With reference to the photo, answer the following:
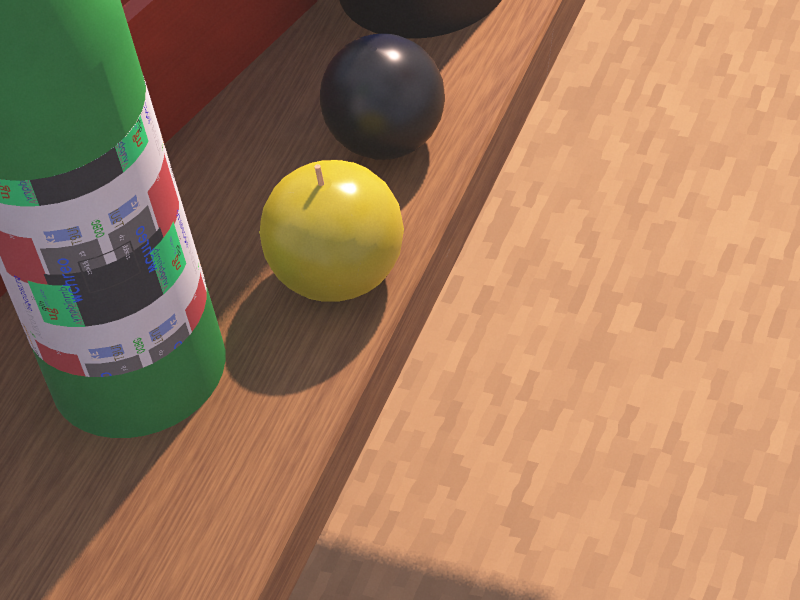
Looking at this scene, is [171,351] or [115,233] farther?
[171,351]

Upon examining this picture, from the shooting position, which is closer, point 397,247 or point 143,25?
point 397,247

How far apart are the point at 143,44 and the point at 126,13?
17 mm

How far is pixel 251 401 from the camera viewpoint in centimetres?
79.8

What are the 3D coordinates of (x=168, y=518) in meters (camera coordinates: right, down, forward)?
(-0.092, 0.087, 0.763)

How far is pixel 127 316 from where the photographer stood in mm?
743

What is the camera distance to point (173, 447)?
78.7 cm

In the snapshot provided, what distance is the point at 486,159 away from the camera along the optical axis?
88.7 centimetres

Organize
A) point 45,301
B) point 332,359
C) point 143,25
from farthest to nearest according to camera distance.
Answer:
point 143,25 > point 332,359 > point 45,301

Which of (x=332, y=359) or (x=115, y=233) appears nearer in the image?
(x=115, y=233)

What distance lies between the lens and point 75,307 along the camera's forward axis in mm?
734

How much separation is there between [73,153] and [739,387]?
3.423ft

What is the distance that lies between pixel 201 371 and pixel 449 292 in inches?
38.07

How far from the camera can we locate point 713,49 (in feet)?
6.30

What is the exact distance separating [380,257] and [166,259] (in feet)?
0.33

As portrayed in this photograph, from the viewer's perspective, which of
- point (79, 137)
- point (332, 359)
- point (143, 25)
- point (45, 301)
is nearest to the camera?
point (79, 137)

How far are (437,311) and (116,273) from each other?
1019 mm

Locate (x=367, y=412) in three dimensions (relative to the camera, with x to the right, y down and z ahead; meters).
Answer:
(-0.014, 0.047, 0.806)

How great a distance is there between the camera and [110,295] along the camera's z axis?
732 millimetres

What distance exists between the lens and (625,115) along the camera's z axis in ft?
6.15

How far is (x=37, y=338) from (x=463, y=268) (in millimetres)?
1026

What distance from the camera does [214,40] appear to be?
91.3 centimetres

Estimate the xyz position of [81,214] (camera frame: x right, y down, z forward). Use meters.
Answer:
(-0.116, -0.031, 0.699)
